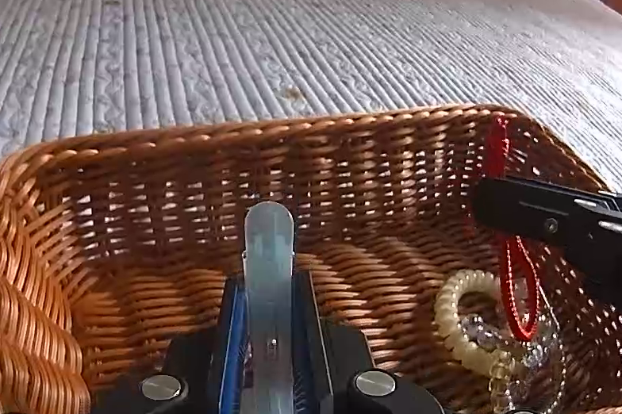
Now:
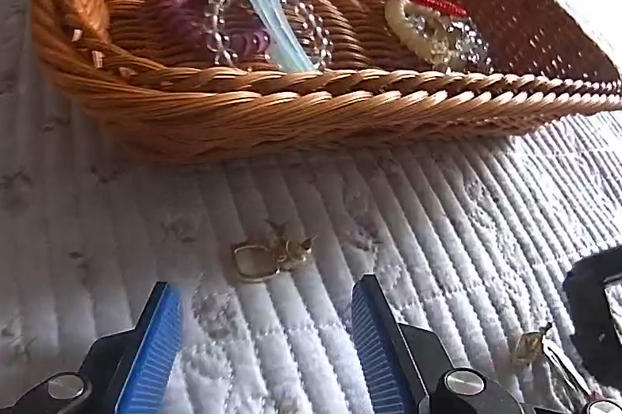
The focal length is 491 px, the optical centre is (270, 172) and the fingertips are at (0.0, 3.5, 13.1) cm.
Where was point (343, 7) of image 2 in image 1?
[381, 305]
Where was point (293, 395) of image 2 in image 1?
out of view
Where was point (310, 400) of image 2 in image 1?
out of view
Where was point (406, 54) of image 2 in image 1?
[461, 371]
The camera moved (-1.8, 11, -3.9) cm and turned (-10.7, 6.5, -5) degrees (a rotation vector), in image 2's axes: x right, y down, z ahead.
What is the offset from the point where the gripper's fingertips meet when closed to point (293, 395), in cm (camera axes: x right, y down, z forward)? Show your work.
In image 1: out of view, so can't triangulate
Estimated depth ≈ 13.1 cm
Right of the camera ≈ 0.7 cm
Down from the camera ≈ 6.4 cm
Offset = (right, down, depth) - fingertips = (0.7, 6.4, 13.1) - (0.0, 3.5, 13.1) = (0.7, 2.9, 0.0) cm
Would closing now pinch that exact spot? no
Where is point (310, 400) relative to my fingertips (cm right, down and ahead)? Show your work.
In image 1: out of view, so can't triangulate
Estimated depth ≈ 13.1 cm
Right of the camera ≈ 1.2 cm
Down from the camera ≈ 6.6 cm
Offset = (right, down, depth) - fingertips = (1.2, 6.6, 13.1) - (0.0, 3.5, 13.1) = (1.2, 3.1, 0.0) cm
Would closing now pinch that exact spot? no
